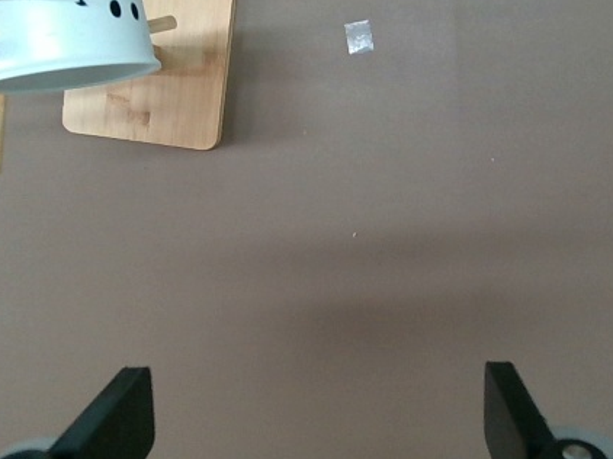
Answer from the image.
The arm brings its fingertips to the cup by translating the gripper 0.139 m left, 0.125 m up and 0.121 m forward.
